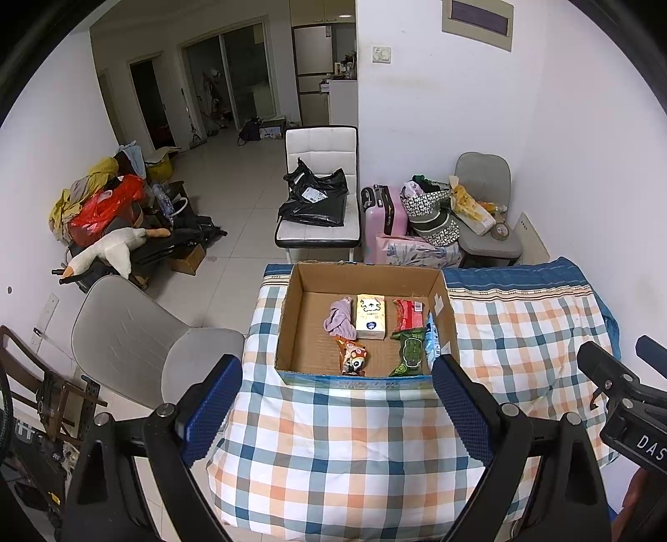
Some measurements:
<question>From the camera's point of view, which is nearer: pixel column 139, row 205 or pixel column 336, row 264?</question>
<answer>pixel column 336, row 264</answer>
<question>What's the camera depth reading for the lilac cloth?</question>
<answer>about 55.2 cm</answer>
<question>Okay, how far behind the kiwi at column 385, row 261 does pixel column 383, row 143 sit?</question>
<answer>can't see any kiwi</answer>
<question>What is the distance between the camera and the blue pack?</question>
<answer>about 53.2 cm</answer>
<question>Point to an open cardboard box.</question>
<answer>column 291, row 321</answer>
